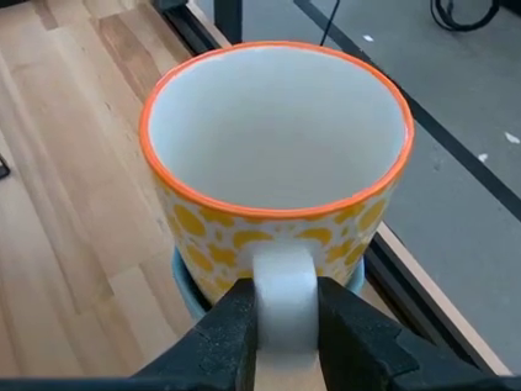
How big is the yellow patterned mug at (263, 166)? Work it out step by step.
Actual size ≈ 7.8 cm
Opposite edges: (157, 183), (411, 144)
Apparent size = √((411 − 157)² + (183 − 144)²) = 257 px
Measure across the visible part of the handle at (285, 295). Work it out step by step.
Actual size ≈ 3.4 cm
Opposite edges: (282, 242), (291, 366)
Apparent size = √((291 − 282)² + (366 − 242)²) = 124 px
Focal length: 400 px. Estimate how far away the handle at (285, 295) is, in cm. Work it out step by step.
Depth = focal length × actual size / apparent size = 400 × 3.4 / 124 = 11.0 cm
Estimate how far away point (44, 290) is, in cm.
26.9
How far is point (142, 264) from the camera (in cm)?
28.3
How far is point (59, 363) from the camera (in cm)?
24.7
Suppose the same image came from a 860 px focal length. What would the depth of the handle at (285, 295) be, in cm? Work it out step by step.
Depth = focal length × actual size / apparent size = 860 × 3.4 / 124 = 23.6 cm
